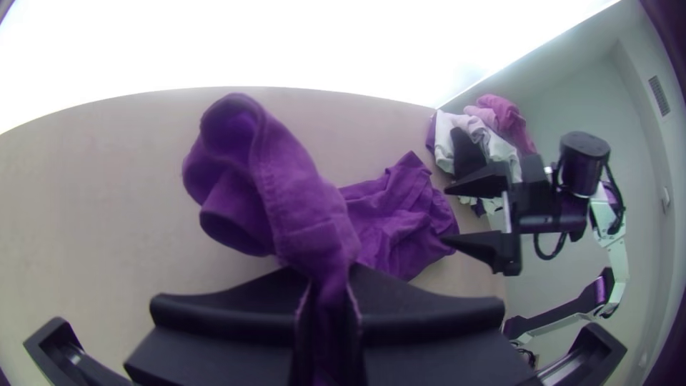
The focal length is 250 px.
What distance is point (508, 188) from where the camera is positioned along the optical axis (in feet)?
0.825

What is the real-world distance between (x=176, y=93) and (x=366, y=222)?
336 millimetres

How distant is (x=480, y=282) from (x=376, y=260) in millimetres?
439

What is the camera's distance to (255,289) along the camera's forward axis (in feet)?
0.202

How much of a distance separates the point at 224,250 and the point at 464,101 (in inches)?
44.34

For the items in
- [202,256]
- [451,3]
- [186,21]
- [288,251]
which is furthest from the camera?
[451,3]

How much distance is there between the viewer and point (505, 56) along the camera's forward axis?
685 mm

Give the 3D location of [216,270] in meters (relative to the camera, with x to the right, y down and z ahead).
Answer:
(-0.120, 0.079, 0.243)

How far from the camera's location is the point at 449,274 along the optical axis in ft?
1.541

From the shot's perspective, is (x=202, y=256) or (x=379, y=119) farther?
(x=379, y=119)

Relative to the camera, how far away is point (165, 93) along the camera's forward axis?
10.31 inches

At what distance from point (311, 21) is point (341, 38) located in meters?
0.100

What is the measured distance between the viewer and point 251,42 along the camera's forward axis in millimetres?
418

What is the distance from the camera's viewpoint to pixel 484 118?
49.1cm

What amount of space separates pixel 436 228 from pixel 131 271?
445 millimetres

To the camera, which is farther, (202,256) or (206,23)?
(206,23)

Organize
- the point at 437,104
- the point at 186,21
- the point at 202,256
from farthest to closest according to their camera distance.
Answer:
the point at 437,104
the point at 186,21
the point at 202,256

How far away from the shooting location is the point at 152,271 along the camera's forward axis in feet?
0.665

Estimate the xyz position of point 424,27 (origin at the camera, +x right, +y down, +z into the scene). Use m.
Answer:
(0.277, -0.479, 0.531)

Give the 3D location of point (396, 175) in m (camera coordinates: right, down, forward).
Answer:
(0.119, -0.038, 0.404)

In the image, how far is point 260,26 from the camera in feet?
1.290

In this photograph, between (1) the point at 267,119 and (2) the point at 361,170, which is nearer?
(1) the point at 267,119

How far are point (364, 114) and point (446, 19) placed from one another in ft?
1.421
